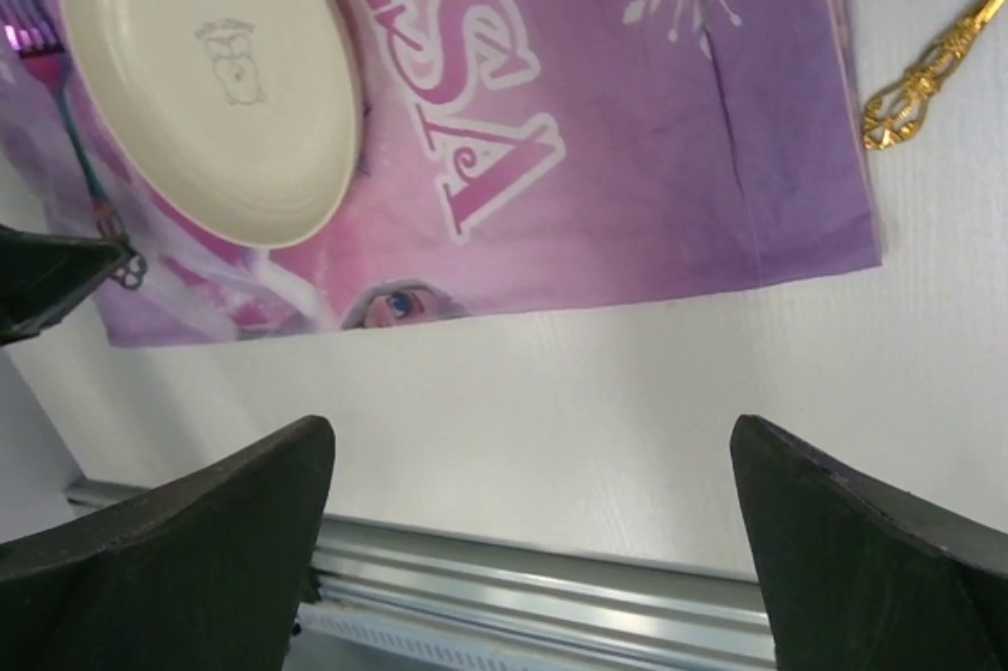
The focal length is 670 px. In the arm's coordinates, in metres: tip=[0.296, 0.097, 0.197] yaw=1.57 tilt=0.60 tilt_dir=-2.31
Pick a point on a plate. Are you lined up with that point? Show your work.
Plate: pixel (211, 45)
Spot straight below the gripper: (715, 213)
Offset right in the picture ≈ -0.281 m
Offset up in the picture ≈ 0.054 m
Picture right, in the arm's axes = (cos(yaw), sin(yaw)) = (cos(1.57), sin(1.57)) = (0.001, 1.000)
Picture up, in the arm's axes = (-sin(yaw), cos(yaw)) = (-1.000, 0.001)
Move = offset right × picture right + offset up × picture up = -0.281 × (0.001, 1.000) + 0.054 × (-1.000, 0.001) = (-0.054, -0.281) m
New position = tip + move = (0.296, 0.097) + (-0.054, -0.281) = (0.242, -0.184) m
Distance to move = √((-0.054)² + (-0.281)²) = 0.286 m
Lined up (within 0.02 m)? 0.286 ≥ 0.02, so no
